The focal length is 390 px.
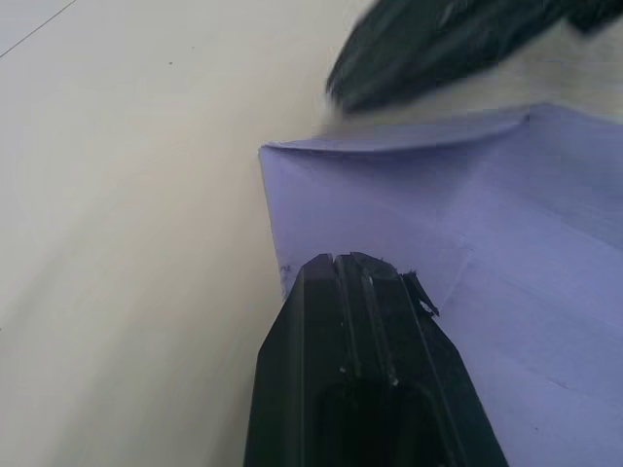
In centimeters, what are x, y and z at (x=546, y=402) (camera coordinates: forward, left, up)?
(8.7, -5.4, -3.9)

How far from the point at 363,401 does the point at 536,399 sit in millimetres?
56

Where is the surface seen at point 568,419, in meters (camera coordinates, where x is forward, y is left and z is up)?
(0.084, -0.057, -0.042)

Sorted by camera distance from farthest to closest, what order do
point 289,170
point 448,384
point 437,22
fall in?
point 289,170, point 437,22, point 448,384

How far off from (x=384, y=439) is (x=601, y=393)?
0.210 feet

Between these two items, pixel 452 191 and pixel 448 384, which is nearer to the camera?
pixel 448 384

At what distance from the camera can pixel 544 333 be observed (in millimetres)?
94

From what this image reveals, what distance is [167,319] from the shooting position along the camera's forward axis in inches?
4.19

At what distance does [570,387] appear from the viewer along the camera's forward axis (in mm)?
87

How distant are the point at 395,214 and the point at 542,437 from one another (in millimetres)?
63

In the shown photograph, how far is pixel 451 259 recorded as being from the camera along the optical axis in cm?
10.5

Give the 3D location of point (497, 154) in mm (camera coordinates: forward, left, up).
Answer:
(119, -58, 25)

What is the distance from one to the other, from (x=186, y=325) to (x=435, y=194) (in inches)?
3.18

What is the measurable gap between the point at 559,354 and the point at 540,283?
0.018 metres

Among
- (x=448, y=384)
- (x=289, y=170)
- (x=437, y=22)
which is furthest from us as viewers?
(x=289, y=170)

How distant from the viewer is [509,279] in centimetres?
10.1

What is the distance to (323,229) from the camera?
0.358 ft

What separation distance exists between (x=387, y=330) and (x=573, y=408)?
2.27 inches

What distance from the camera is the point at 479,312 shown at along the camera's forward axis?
9.8 cm

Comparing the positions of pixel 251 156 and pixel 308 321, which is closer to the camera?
pixel 308 321

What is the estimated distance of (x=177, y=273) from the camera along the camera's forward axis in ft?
0.377

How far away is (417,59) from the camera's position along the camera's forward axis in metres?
0.090

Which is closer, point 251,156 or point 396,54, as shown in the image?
point 396,54
